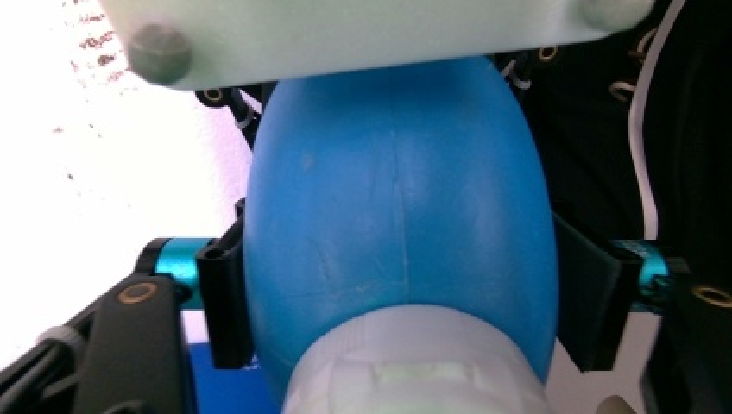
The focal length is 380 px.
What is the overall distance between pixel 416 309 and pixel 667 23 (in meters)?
0.36

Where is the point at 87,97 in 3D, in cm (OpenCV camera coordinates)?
(-17.9, -7.0, 24.0)

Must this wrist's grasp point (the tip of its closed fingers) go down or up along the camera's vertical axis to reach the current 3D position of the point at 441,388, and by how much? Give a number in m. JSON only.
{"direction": "down", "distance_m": 0.018}

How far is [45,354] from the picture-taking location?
0.204ft

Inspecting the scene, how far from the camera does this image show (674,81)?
0.29m

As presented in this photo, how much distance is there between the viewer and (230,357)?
3.30 inches

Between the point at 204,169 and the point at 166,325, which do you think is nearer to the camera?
the point at 166,325

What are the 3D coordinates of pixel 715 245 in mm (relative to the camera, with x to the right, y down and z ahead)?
(287, 33, 304)

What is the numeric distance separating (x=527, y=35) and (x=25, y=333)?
39.9cm

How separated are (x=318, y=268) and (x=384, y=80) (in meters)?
0.04

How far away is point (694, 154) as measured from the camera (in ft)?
0.95

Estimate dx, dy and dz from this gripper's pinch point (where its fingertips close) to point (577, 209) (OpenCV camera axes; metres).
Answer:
(0.192, -0.003, 0.241)

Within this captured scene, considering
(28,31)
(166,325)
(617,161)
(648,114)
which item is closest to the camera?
(166,325)

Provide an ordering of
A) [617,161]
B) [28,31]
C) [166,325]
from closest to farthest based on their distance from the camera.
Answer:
[166,325] → [28,31] → [617,161]

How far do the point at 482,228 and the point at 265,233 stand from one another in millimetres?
41

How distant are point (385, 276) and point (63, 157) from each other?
284 millimetres

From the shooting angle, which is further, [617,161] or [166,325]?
[617,161]

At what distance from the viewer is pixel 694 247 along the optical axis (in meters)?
0.32

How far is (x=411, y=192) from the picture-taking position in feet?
0.22

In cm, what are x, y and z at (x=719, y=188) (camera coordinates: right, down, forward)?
(27.4, -1.3, 28.7)

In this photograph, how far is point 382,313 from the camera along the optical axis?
6.4 cm

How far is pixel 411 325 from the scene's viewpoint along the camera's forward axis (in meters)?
0.06

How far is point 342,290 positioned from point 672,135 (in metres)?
0.35

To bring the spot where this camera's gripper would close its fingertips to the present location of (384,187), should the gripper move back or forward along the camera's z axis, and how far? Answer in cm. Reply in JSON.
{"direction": "back", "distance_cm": 4.5}

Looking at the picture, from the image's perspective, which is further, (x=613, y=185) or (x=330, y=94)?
(x=613, y=185)

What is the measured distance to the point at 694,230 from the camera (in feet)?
1.01

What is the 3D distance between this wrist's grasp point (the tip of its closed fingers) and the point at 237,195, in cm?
17.6
